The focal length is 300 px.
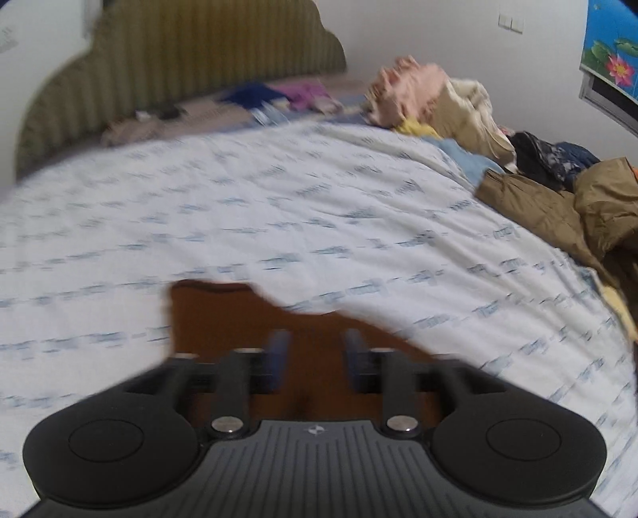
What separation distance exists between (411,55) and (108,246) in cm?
209.7

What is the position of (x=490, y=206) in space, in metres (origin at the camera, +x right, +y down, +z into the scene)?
(0.274, -0.091, 0.402)

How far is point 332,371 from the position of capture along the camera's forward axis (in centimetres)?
22.7

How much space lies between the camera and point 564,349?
236 mm

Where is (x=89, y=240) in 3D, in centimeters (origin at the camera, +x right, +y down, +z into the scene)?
(-29.7, -3.1, 30.9)

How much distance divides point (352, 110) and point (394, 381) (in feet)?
3.652

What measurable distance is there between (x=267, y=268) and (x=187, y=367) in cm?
22.8

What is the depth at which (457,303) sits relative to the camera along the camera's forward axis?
0.283 meters

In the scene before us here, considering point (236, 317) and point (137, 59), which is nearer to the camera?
point (236, 317)

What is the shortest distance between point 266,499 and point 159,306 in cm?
26.2

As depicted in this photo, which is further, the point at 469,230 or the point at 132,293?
the point at 469,230

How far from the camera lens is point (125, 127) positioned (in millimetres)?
811

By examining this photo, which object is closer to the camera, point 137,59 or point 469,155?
point 469,155

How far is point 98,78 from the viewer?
2.284 feet

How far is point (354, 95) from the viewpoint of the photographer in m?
1.265

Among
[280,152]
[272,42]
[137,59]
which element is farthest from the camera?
[272,42]

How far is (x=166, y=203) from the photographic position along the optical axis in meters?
0.379

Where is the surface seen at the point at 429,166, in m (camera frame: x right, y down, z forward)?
(0.213, -0.183, 0.505)

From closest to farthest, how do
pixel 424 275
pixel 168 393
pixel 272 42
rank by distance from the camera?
pixel 168 393
pixel 424 275
pixel 272 42

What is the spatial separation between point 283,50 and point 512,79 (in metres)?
1.426

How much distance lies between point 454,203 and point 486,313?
194 mm

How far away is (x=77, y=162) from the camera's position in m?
0.452

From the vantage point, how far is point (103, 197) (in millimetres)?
375
